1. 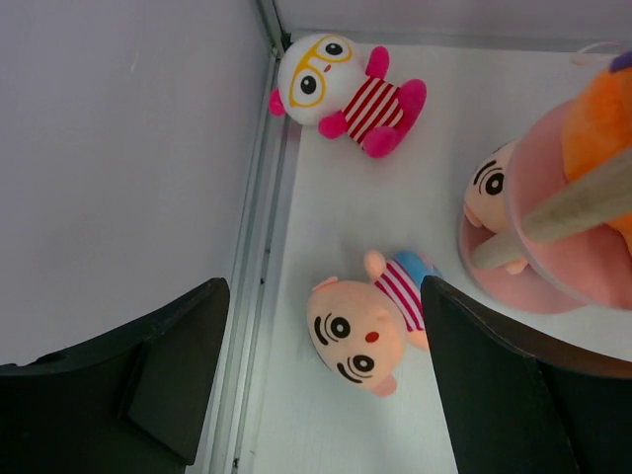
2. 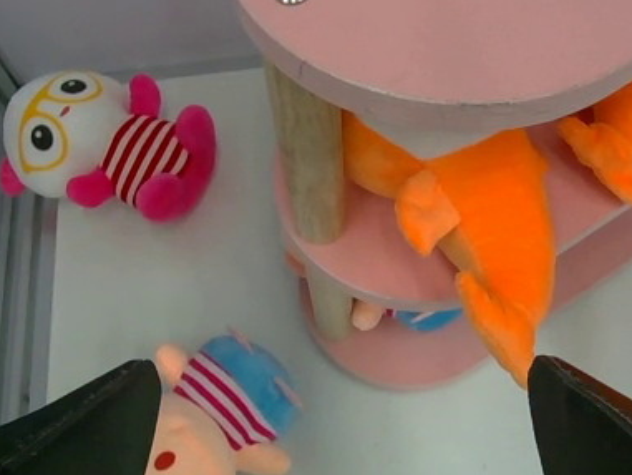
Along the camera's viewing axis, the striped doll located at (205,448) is 43.1 centimetres out.
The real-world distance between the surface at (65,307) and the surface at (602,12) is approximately 49.9 centimetres.
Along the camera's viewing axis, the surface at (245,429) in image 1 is 49.5 centimetres out.
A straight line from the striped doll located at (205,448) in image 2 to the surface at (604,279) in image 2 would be 35.8 centimetres long.
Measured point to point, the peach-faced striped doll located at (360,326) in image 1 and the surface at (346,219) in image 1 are 16.8 centimetres apart.
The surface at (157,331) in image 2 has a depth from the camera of 56.1 centimetres.
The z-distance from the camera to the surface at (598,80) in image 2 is 20.9 centimetres.
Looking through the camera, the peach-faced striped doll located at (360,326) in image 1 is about 39.6 centimetres away.
